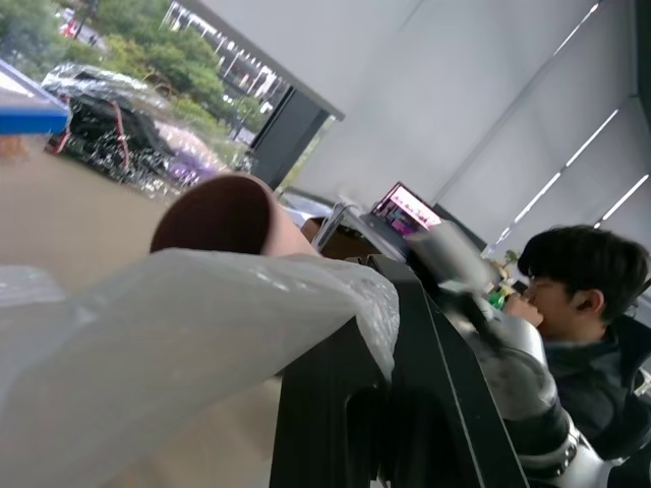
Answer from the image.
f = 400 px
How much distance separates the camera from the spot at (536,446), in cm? Looks like 27.4 centimeters.
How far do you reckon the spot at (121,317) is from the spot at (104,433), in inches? That's roughly 0.9 inches.
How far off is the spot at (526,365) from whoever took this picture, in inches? Somewhere near 10.1 inches.
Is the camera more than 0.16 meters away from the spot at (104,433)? No.
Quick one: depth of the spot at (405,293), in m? 0.072 meters.
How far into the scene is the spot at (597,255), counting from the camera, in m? 0.849 meters from the camera.
